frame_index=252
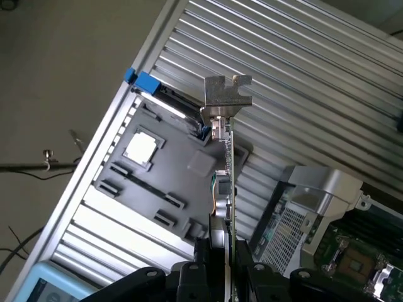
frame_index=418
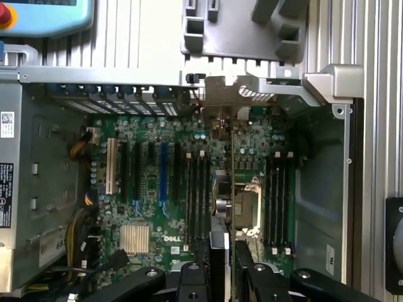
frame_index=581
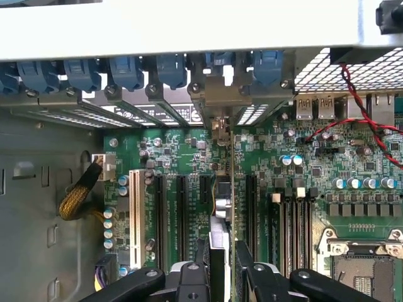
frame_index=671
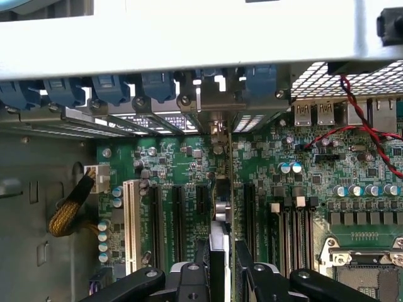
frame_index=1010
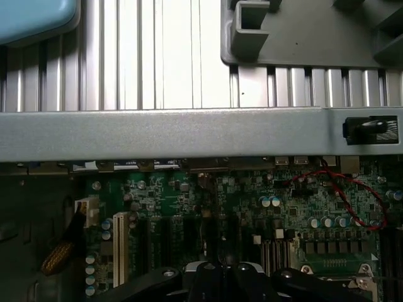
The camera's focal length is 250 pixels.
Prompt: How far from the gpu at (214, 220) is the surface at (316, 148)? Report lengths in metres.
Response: about 0.160 meters

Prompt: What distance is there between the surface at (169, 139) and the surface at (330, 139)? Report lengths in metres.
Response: about 0.055 meters

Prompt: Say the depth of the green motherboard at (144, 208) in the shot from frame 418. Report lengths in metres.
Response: about 0.389 meters

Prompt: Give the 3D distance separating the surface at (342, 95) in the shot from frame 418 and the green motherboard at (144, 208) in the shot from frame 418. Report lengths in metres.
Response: about 0.307 meters

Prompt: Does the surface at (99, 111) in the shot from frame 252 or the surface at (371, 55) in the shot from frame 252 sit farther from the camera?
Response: the surface at (99, 111) in the shot from frame 252

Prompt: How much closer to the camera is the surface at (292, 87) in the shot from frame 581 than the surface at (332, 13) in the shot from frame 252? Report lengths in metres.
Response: 0.350 meters

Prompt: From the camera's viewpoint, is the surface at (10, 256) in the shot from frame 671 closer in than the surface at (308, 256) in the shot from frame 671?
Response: yep

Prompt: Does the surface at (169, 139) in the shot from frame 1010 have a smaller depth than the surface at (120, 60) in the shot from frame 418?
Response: yep

